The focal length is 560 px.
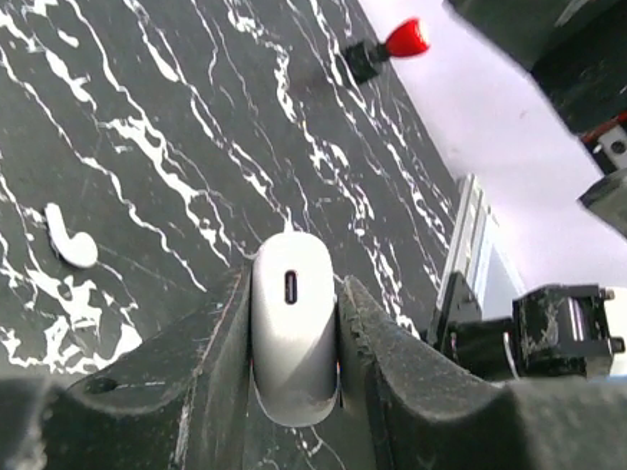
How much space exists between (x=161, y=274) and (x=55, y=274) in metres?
0.061

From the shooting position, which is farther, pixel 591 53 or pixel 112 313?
pixel 112 313

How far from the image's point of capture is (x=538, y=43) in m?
0.218

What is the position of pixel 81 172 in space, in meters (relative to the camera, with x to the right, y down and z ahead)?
(-0.115, -0.031, 0.275)

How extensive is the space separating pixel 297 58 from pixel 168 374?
434 millimetres

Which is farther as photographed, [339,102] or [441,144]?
[441,144]

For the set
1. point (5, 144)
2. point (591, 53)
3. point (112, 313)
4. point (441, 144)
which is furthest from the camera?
point (441, 144)

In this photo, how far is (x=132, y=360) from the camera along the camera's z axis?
0.088m

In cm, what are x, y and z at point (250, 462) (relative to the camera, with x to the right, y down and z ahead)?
(-3.6, 12.8, 32.0)

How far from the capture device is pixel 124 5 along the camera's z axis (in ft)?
1.071

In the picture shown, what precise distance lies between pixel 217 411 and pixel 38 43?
0.252 m

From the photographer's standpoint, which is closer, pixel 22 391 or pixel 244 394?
pixel 22 391

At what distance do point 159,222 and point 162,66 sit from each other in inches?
4.02

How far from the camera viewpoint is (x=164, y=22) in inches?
13.83

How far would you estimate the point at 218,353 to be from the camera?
0.091 m

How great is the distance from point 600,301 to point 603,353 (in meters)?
0.046

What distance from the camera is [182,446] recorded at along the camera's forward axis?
6.4 cm

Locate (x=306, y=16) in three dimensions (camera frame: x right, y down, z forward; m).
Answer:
(-0.007, -0.202, 0.511)

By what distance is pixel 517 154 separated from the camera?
0.737 meters

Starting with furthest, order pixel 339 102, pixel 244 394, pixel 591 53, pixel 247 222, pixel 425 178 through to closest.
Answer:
pixel 425 178
pixel 339 102
pixel 247 222
pixel 591 53
pixel 244 394

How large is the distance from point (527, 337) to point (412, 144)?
25.1 centimetres

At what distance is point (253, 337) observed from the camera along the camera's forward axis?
0.424ft

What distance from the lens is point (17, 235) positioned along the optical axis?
9.48 inches
